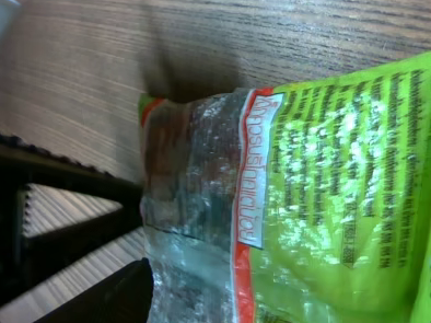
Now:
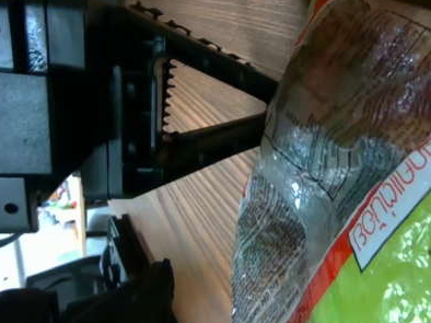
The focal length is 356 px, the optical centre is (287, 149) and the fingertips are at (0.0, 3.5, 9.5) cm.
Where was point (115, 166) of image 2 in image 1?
out of view
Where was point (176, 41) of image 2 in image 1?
[41, 170]
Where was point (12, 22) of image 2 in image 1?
out of view
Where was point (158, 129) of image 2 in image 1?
[21, 244]
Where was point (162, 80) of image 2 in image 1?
[23, 201]
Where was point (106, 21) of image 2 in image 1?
out of view
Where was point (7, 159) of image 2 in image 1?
out of view
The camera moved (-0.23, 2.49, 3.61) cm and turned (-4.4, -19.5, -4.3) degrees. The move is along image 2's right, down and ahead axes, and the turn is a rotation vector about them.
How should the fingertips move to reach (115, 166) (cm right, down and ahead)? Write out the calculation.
Match in image 1: out of view, so can't triangulate
Estimated depth ~ 11.7 cm
Right of the camera = (x - centre x) * depth / focal length = (115 - 287) * 11.7 / 356 = -5.7 cm
Down from the camera = (y - centre y) * depth / focal length = (166 - 149) * 11.7 / 356 = 0.6 cm
From the fingertips = (right, down, depth) - fingertips = (-5.7, 0.6, 11.7) - (0.0, 3.5, 9.5) = (-5.7, -2.9, 2.2) cm
Would the fingertips close on that exact spot? no
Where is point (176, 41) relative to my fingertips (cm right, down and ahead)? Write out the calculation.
Match in image 1: (41, 170)
Lens distortion: small
Without the rotation = (41, 170) rotated by (4.4, 19.5, 4.3) degrees = (191, 130)
Shift in y = 130 - 41 = 89 px
Pixels from centre = 130 - 149 = -19 px
Depth = (focal length * move down - pixels from centre * move ahead) / shift = (356 * 2.49 - (-19) * 3.61) / 89 = (886.44 - (-68.59)) / 89 = 955.03 / 89 = 10.7 cm
Right of the camera = (x - centre x) * depth / focal length = (176 - 287) * 10.7 / 356 = -3.3 cm
Down from the camera = (y - centre y) * depth / focal length = (41 - 149) * 10.7 / 356 = -3.2 cm
From the fingertips = (right, down, depth) - fingertips = (-3.3, -3.2, 10.7) - (0.0, 3.5, 9.5) = (-3.3, -6.7, 1.2) cm
Would the fingertips close on that exact spot? no
